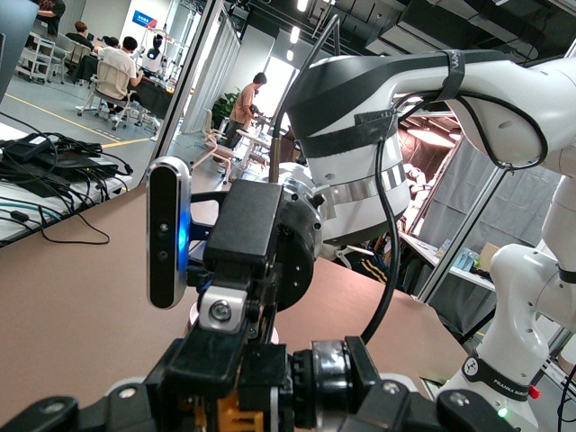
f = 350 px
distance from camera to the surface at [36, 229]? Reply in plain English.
The surface at [36, 229] has a depth from the camera of 0.750 m.
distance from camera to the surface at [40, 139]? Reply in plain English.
The surface at [40, 139] has a depth from the camera of 1.001 m.
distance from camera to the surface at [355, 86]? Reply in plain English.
The surface at [355, 86] has a depth from the camera of 0.315 m.
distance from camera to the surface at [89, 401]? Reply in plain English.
The surface at [89, 401] has a depth from the camera of 0.441 m.
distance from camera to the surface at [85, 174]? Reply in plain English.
The surface at [85, 174] has a depth from the camera of 1.037 m.
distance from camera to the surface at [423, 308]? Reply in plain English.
The surface at [423, 308] has a depth from the camera of 1.426 m.
